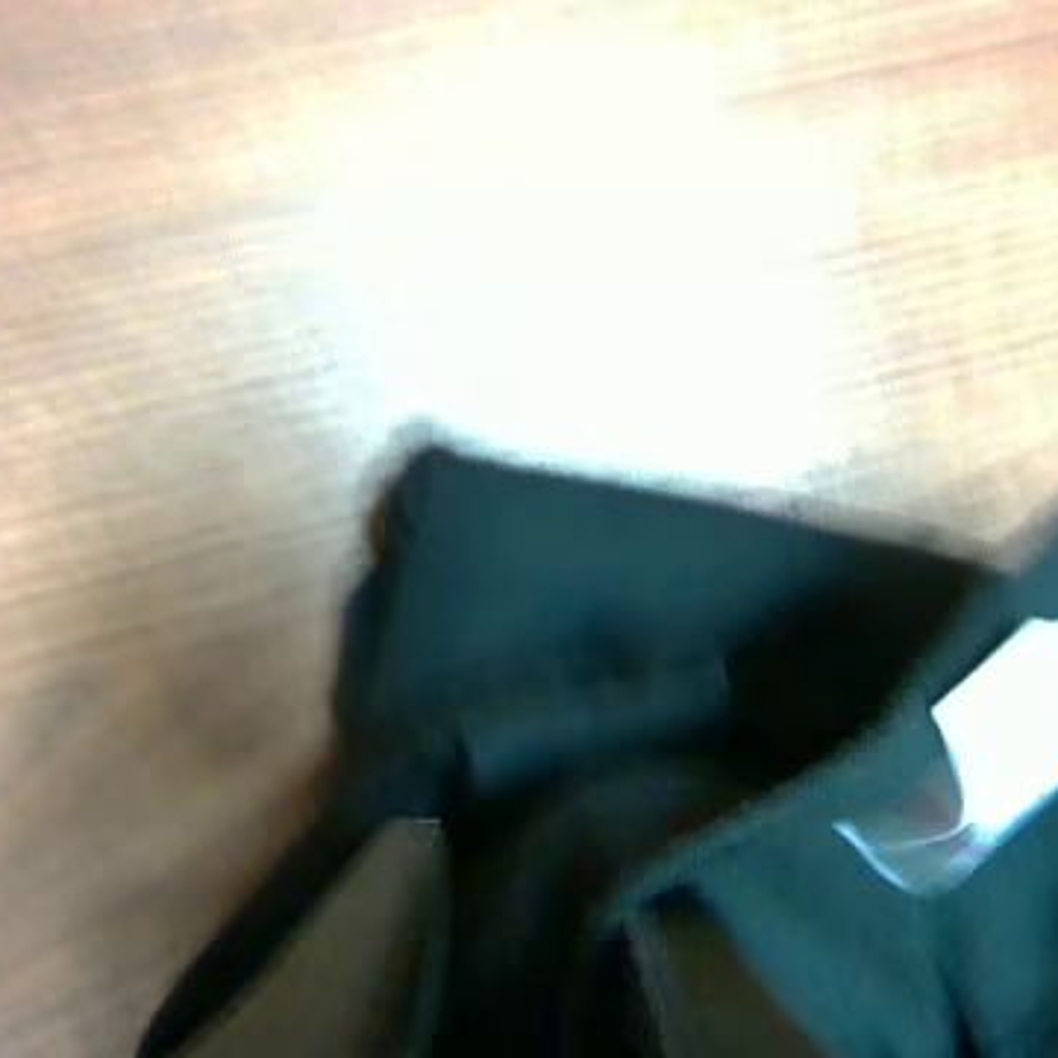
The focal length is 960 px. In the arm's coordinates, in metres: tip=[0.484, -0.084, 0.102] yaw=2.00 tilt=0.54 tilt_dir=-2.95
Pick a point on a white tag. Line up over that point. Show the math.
White tag: at (1021, 715)
Going straight down, the gripper lands at: (451, 726)
Gap right in the image ≈ 0.098 m
Gap up in the image ≈ 0.007 m
Image right, in the arm's axes = (cos(yaw), sin(yaw)) = (cos(2.00), sin(2.00)) = (-0.416, 0.909)
Image up, in the arm's axes = (-sin(yaw), cos(yaw)) = (-0.909, -0.416)
Move = gap right × image right + gap up × image up = 0.098 × (-0.416, 0.909) + 0.007 × (-0.909, -0.416) = (-0.047, 0.086) m
New position = tip + move = (0.484, -0.084) + (-0.047, 0.086) = (0.437, 0.002) m
Length of the move = √((-0.047)² + 0.086²) = 0.098 m
Lined up to begin with (within 0.02 m)? 0.098 ≥ 0.02, so no
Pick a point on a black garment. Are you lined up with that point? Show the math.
Black garment: at (674, 636)
Going straight down, the gripper lands at: (451, 726)
Gap right in the image ≈ 0.044 m
Gap up in the image ≈ 0.019 m
Image right, in the arm's axes = (cos(yaw), sin(yaw)) = (cos(2.00), sin(2.00)) = (-0.416, 0.909)
Image up, in the arm's axes = (-sin(yaw), cos(yaw)) = (-0.909, -0.416)
Move = gap right × image right + gap up × image up = 0.044 × (-0.416, 0.909) + 0.019 × (-0.909, -0.416) = (-0.036, 0.032) m
New position = tip + move = (0.484, -0.084) + (-0.036, 0.032) = (0.448, -0.052) m
Length of the move = √((-0.036)² + 0.032²) = 0.048 m
Lined up (within 0.02 m)? 0.048 ≥ 0.02, so no
